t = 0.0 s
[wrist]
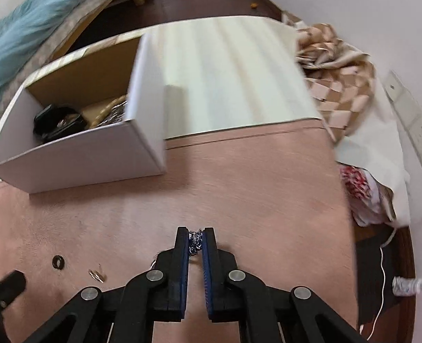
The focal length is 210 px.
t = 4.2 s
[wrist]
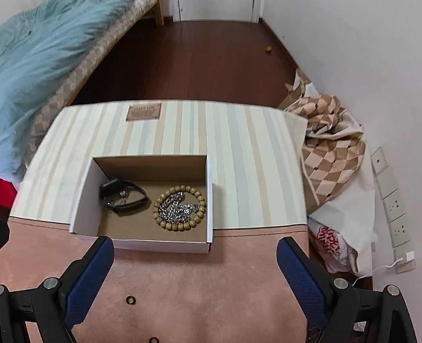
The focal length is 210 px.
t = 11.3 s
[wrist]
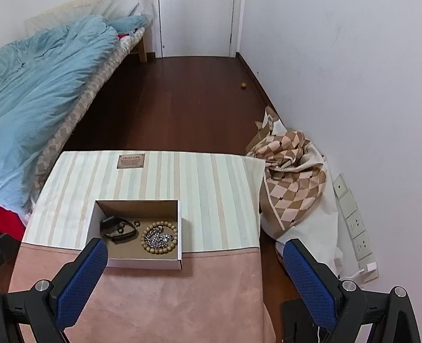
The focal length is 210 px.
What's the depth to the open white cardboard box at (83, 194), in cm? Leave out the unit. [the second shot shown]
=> 25
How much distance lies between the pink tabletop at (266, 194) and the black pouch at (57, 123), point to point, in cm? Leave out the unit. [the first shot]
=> 26
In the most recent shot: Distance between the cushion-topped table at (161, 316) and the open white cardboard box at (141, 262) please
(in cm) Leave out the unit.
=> 11
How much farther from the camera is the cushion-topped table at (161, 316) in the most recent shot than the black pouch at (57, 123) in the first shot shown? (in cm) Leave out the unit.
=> 10
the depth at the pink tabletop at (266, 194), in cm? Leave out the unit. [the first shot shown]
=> 16
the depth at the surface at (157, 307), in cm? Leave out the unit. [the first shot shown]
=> 6
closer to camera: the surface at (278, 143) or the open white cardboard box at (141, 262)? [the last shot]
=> open white cardboard box at (141, 262)
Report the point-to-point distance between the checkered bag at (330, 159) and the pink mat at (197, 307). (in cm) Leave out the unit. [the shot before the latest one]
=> 66
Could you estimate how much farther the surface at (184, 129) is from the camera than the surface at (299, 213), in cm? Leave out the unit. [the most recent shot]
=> 58
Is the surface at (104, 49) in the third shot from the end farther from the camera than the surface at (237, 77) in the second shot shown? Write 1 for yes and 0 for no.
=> 0
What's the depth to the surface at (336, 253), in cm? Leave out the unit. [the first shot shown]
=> 13
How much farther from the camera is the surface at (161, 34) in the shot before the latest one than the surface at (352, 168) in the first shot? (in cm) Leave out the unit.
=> 122
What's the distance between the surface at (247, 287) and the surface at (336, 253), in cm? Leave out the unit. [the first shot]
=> 11
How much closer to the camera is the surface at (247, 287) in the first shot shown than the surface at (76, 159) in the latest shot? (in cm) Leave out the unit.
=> 47
